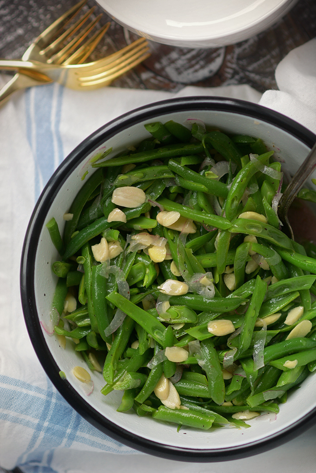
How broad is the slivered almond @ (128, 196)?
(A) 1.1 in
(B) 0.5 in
B
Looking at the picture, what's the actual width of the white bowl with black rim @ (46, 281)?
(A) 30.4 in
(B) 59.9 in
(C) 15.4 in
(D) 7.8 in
D
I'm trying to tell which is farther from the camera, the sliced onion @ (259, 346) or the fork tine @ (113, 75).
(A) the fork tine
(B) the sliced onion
A
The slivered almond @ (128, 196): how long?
0.8 in
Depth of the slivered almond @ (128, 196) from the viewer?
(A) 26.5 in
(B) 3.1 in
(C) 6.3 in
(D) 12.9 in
D
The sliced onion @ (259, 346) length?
1.2 in
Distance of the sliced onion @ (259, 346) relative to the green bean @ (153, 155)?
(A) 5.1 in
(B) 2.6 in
A
